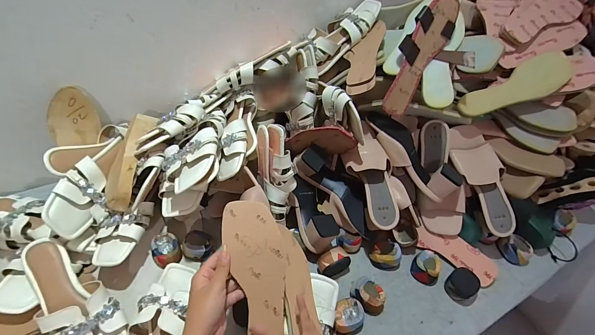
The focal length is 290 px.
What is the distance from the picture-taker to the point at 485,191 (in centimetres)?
59.7

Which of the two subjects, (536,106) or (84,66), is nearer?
(84,66)

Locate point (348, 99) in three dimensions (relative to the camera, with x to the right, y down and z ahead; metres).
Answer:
(0.094, -0.125, 0.523)

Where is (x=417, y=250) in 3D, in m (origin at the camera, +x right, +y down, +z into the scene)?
(0.263, 0.181, 0.629)

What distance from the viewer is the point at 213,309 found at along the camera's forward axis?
341 mm

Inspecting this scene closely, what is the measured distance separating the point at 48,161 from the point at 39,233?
13.1 cm

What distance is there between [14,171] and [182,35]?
0.47 meters

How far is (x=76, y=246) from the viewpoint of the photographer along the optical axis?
50.9cm

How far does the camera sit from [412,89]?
22.08 inches

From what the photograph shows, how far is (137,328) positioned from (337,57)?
0.65 m

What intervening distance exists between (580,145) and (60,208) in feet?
3.92

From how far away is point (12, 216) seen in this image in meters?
0.50

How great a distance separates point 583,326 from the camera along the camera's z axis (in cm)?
106.4

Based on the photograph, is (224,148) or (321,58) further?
(321,58)

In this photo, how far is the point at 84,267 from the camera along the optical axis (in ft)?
1.74

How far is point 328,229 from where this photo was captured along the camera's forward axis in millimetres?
552

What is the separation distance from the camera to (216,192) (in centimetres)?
66.9

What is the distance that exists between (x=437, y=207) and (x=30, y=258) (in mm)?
762

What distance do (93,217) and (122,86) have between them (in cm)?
27.2

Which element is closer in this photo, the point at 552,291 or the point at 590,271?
the point at 590,271

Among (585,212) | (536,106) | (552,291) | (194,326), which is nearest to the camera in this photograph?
(194,326)

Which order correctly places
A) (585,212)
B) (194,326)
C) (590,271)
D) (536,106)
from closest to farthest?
(194,326)
(536,106)
(585,212)
(590,271)

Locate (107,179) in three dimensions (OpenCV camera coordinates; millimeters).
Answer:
(-365, 23, 550)
